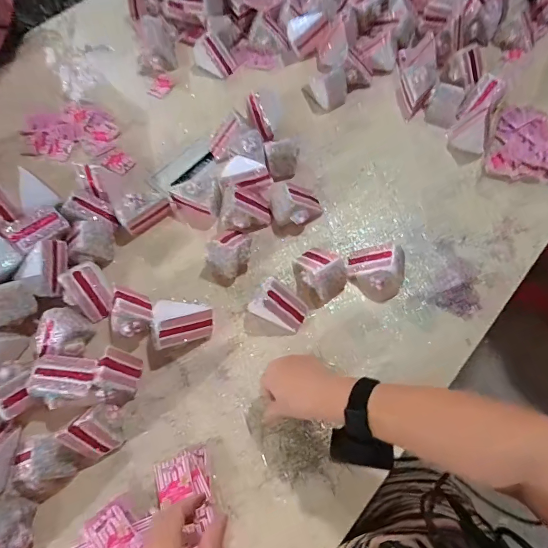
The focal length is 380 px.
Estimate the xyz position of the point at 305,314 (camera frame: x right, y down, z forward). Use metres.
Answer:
(0.051, 0.064, 0.603)

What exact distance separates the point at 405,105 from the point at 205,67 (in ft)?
1.425

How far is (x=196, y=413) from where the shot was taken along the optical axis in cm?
55.1

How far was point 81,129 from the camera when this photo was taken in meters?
0.771

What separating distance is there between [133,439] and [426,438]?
401 millimetres

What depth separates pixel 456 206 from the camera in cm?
67.9

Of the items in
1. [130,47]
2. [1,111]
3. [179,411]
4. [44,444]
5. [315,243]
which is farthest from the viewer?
[130,47]

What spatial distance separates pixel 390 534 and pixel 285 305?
30.7 centimetres

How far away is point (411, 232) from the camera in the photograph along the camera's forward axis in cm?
66.2

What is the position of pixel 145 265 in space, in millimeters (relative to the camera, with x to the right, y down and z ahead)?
(-222, -15, 654)

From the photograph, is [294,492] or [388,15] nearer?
[294,492]

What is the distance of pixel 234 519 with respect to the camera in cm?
49.5

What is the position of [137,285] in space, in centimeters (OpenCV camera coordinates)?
(-22.9, 2.0, 63.6)

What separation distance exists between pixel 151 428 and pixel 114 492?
0.090m

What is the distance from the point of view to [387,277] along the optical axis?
59.0 centimetres

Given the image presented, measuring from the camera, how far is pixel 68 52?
34.61 inches

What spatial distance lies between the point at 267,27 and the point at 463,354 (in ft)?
2.548

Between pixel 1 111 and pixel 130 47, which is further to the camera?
pixel 130 47

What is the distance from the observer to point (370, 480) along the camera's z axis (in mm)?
505

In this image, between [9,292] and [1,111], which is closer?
[9,292]

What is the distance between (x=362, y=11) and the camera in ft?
2.737

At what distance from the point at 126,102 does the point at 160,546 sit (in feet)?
2.625

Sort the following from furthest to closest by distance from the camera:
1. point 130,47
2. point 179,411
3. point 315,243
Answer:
point 130,47 → point 315,243 → point 179,411
